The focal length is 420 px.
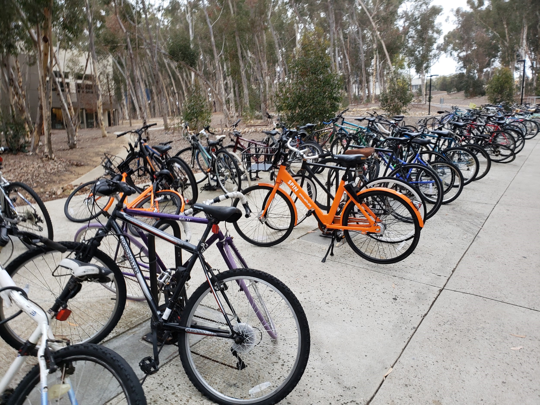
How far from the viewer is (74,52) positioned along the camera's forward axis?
31266 mm

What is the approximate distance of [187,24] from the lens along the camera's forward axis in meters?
32.2

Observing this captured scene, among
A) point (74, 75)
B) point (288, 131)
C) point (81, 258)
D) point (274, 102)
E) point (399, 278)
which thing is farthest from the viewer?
point (74, 75)

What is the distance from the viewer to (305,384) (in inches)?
94.8

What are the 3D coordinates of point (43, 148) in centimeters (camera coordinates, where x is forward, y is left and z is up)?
(1505, 810, 191)

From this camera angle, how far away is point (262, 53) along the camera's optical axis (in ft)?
105

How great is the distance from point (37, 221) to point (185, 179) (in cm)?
204

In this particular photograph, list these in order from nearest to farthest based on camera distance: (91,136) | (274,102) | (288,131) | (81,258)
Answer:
(81,258), (288,131), (274,102), (91,136)

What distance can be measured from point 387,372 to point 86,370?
65.6 inches

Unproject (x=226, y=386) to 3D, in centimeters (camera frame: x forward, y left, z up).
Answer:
(234, 24, -102)

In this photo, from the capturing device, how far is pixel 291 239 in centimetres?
479

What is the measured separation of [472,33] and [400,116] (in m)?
43.2

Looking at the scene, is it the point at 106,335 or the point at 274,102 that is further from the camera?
the point at 274,102

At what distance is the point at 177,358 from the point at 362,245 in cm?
241

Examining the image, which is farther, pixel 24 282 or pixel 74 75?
pixel 74 75

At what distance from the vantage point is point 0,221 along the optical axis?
299 centimetres

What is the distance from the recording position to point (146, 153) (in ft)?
18.0

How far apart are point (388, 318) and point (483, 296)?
2.91ft

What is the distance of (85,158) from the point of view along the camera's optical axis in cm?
1291

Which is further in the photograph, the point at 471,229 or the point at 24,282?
the point at 471,229

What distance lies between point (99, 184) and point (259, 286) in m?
1.09

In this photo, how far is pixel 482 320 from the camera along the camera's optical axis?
3.02 m

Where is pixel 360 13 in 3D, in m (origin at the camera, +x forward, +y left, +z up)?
(37.00, -7.95, 16.59)
